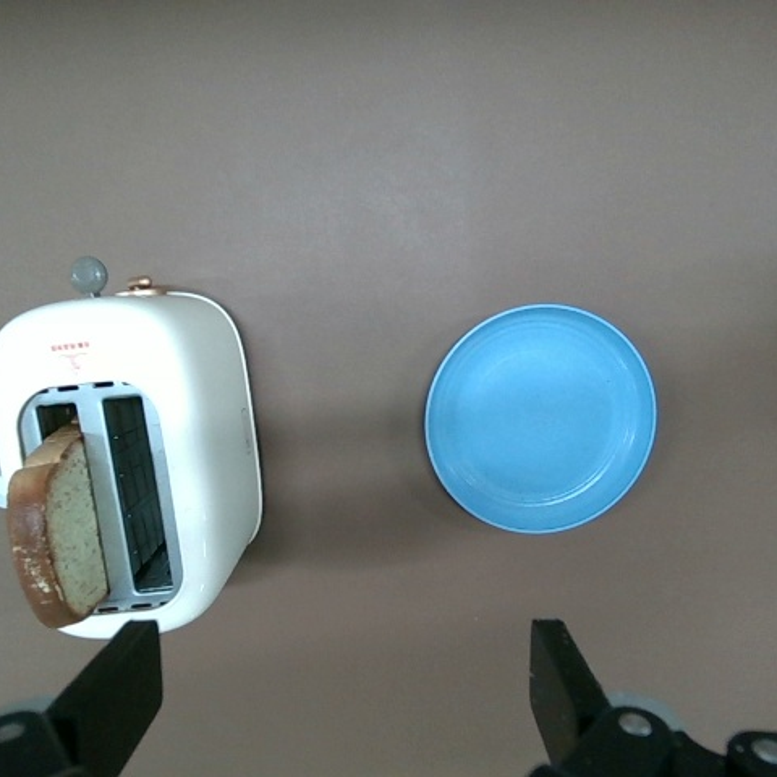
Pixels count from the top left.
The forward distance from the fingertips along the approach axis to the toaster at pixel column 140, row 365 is 22 cm.
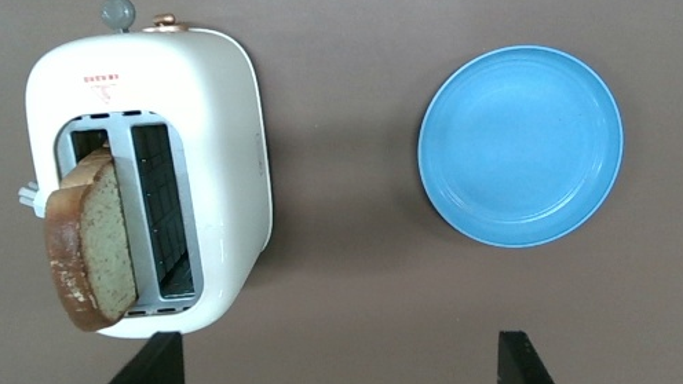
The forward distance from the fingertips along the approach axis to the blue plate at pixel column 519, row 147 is 37 cm.
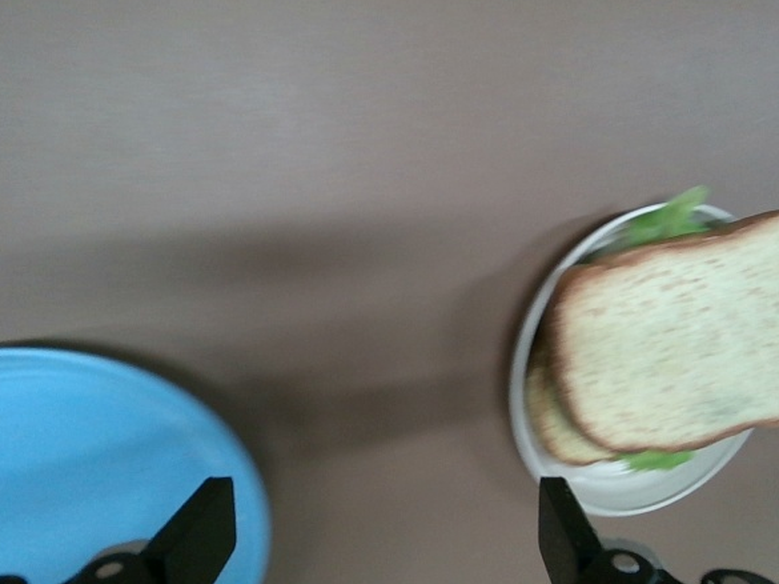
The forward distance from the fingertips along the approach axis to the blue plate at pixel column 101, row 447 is 7 cm.
